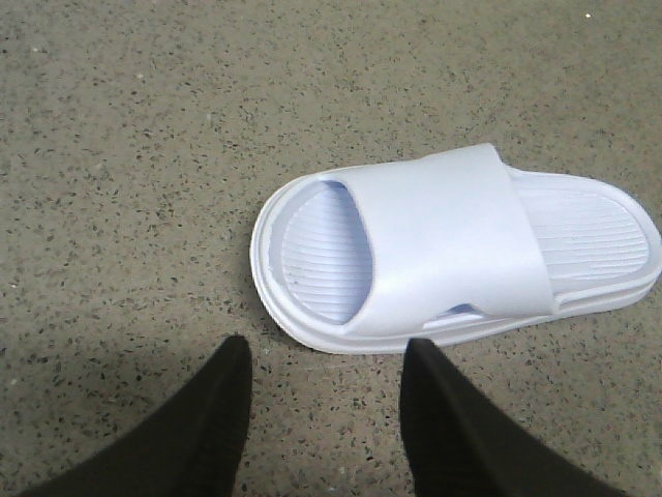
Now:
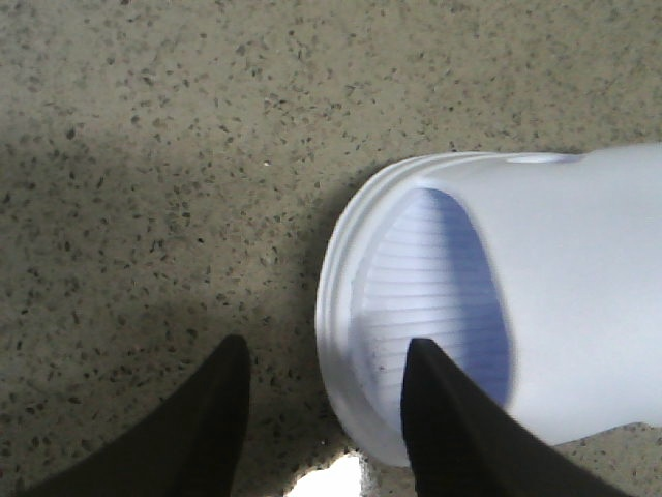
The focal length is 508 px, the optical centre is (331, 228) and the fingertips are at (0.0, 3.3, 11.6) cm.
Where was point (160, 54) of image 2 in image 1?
[155, 120]
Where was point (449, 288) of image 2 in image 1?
[344, 239]
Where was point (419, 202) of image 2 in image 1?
[324, 193]
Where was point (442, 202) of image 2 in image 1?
[337, 190]
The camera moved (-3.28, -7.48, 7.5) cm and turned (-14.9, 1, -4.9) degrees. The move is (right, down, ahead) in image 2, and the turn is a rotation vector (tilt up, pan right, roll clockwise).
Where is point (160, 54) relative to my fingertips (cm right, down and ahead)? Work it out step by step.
Same point in image 1: (155, 120)
Lens distortion: small
Without the rotation = (155, 120) rotated by (14.9, -1, 4.9) degrees = (144, -48)
Shift in y = -48 − 54 = -102 px
Pixels from centre = -48 − 228 = -276 px
Depth = (focal length × move down − pixels from centre × move ahead) / shift = (508 × (-7.48) − (-276) × 7.5) / (-102) = (-3799.84 − (-2070)) / (-102) = -1729.84 / (-102) = 17.0 cm
Right of the camera = (x − centre x) × depth / focal length = (160 − 331) × 17.0 / 508 = -5.7 cm
Down from the camera = (y − centre y) × depth / focal length = (54 − 228) × 17.0 / 508 = -5.8 cm
From the fingertips = (right, down, depth) − fingertips = (-5.7, -5.8, 17.0) − (0.0, 3.3, 11.6) = (-5.7, -9.1, 5.4) cm
Between the fingers? no
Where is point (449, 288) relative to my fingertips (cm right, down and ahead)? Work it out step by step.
Same point in image 1: (344, 239)
Lens distortion: small
Without the rotation = (344, 239) rotated by (14.9, -1, 4.9) degrees = (340, 105)
Shift in y = 105 − 288 = -183 px
Pixels from centre = 105 − 228 = -123 px
Depth = (focal length × move down − pixels from centre × move ahead) / shift = (508 × (-7.48) − (-123) × 7.5) / (-183) = (-3799.84 − (-922.5)) / (-183) = -2877.34 / (-183) = 15.7 cm
Right of the camera = (x − centre x) × depth / focal length = (449 − 331) × 15.7 / 508 = 3.6 cm
Down from the camera = (y − centre y) × depth / focal length = (288 − 228) × 15.7 / 508 = 1.9 cm
From the fingertips = (right, down, depth) − fingertips = (3.6, 1.9, 15.7) − (0.0, 3.3, 11.6) = (3.6, -1.4, 4.1) cm
Between the fingers? no
